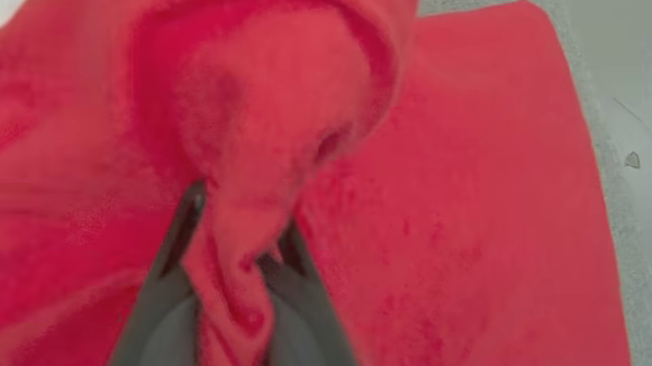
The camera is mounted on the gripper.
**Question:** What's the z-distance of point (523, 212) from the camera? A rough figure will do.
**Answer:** About 21 centimeters.

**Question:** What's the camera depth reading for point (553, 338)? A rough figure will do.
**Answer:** About 21 centimeters.

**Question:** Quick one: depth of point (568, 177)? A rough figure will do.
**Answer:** About 22 centimeters.

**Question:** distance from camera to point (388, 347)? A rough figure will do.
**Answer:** About 19 centimeters.

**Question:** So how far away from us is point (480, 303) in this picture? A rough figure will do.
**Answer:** About 20 centimeters.

